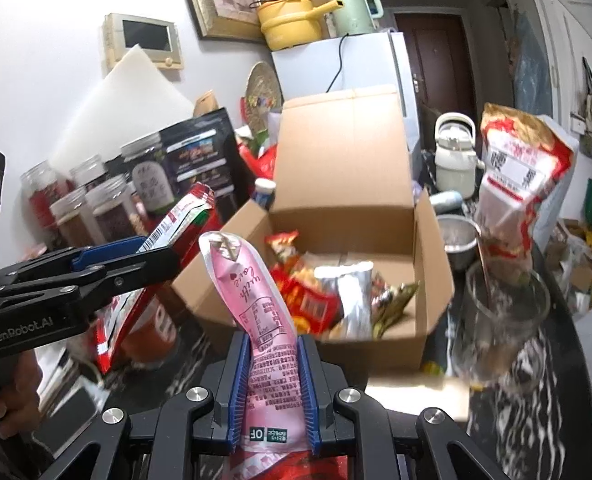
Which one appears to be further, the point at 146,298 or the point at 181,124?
the point at 181,124

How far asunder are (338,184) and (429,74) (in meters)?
3.635

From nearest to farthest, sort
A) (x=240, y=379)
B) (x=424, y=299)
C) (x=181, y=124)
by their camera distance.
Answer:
(x=240, y=379) → (x=424, y=299) → (x=181, y=124)

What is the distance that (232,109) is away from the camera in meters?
0.857

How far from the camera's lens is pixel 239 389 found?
0.080 m

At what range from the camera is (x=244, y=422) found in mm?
88

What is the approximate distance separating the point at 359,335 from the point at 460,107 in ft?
12.687

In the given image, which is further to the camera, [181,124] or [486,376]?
[181,124]

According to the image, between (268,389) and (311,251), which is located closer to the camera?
(268,389)

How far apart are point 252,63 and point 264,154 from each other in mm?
606

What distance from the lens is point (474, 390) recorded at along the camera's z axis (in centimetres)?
21.6

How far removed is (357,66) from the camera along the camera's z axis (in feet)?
2.866

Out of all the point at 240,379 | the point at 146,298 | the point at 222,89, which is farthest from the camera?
the point at 222,89

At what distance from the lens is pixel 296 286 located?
0.300 metres

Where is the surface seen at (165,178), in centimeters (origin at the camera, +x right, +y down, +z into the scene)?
(-17.2, -8.6, 34.1)

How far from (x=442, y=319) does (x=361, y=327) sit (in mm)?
129

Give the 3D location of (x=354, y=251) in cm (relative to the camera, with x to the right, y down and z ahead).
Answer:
(9.7, 1.9, 45.5)

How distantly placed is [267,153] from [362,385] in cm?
53.4

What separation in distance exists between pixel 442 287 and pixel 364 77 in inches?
37.22

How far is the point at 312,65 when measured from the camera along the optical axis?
917 mm

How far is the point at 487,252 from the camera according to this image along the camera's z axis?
1.110 feet

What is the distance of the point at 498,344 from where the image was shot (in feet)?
0.588

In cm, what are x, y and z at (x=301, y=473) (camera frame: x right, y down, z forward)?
(0.4, 8.3, 7.5)
